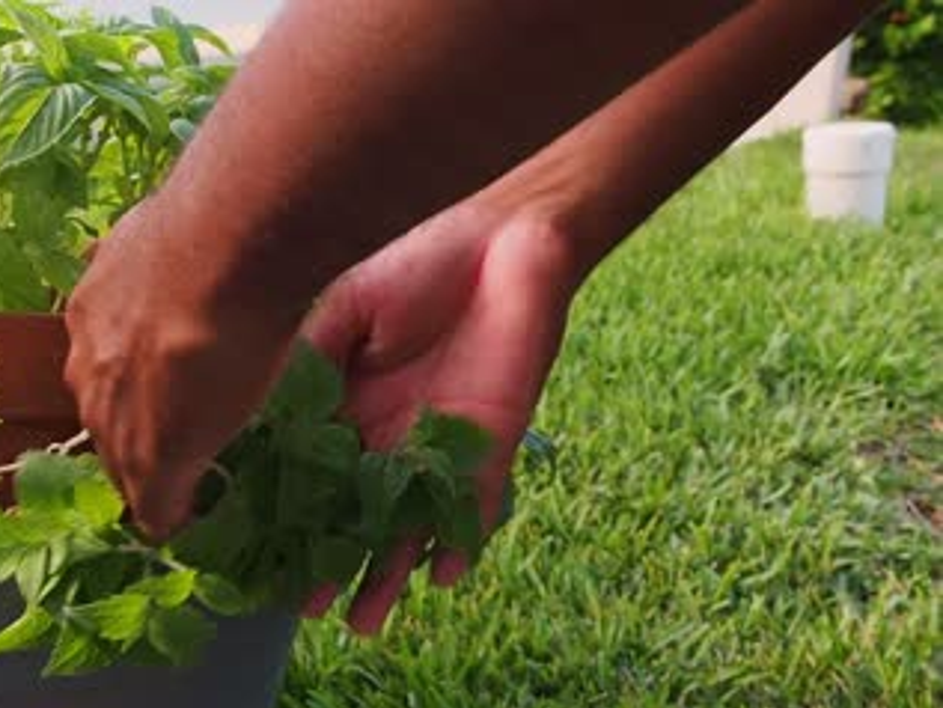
the white post at <849, 168> depth value (metres) = 3.2
the surface at <272, 316> depth value (metres) = 1.1
the oregano sprig at <233, 536> depth value (metres) = 1.3
the surface at <525, 245> depth value (metres) = 1.5
the surface at <284, 290> depth value (metres) = 1.1
